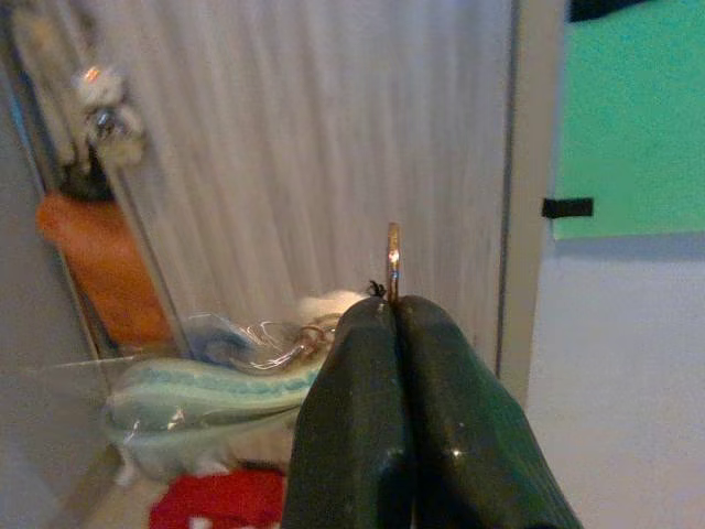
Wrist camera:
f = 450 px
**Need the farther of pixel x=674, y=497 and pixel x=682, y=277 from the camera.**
pixel x=674, y=497

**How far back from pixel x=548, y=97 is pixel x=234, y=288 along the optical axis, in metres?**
roughly 0.360 m

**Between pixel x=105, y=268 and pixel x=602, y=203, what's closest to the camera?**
pixel x=602, y=203

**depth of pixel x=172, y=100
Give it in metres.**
roughly 0.582 m

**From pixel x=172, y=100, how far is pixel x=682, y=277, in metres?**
roughly 0.610 m

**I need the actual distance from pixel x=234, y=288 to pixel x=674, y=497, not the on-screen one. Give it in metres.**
roughly 0.660 m

